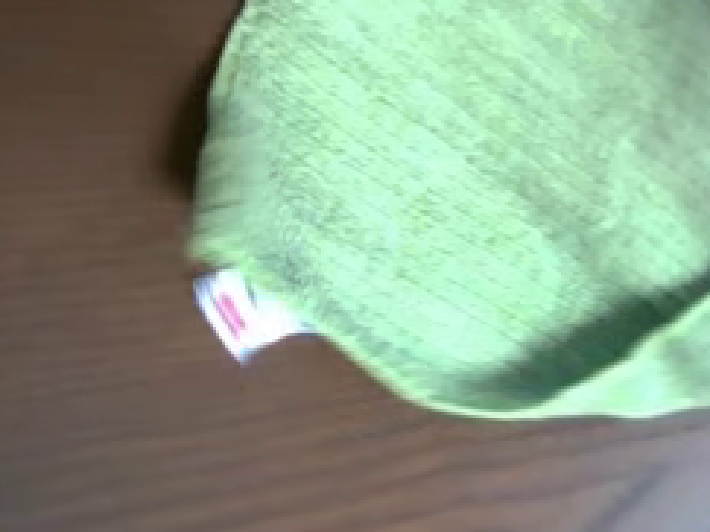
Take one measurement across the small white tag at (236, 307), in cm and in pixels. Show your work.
Physical size ≈ 2.8 cm
Opposite edges: (202, 274), (273, 344)
Apparent size = sqrt((273 - 202)^2 + (344 - 274)^2) = 100 px
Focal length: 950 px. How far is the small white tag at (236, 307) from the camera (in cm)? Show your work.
Distance = focal length * physical size / apparent size = 950 * 2.8 / 100 = 26.6 cm
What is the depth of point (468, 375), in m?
0.30
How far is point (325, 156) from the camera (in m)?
0.27
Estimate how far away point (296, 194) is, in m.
0.27
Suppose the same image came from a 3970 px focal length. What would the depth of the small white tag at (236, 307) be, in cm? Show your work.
Distance = focal length * physical size / apparent size = 3970 * 2.8 / 100 = 111.2 cm
